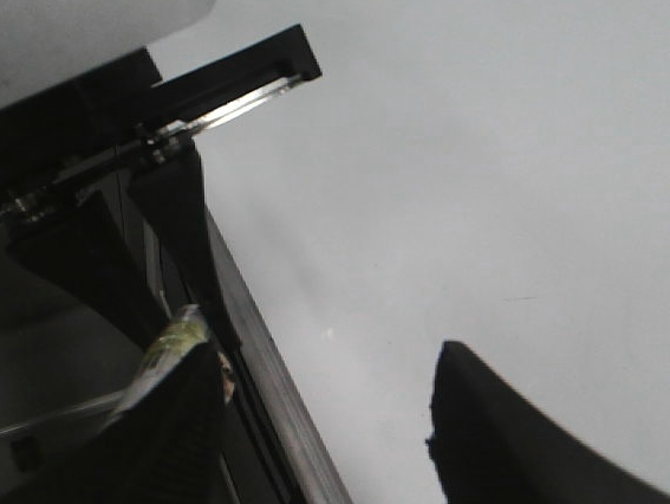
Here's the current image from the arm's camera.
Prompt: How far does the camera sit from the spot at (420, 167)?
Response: 34 cm

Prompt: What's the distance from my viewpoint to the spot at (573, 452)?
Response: 8 cm

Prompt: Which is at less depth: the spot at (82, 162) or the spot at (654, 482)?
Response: the spot at (82, 162)

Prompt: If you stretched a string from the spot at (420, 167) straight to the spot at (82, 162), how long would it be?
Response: 21 cm

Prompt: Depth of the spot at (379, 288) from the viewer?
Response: 32 cm

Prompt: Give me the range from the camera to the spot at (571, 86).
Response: 32 cm

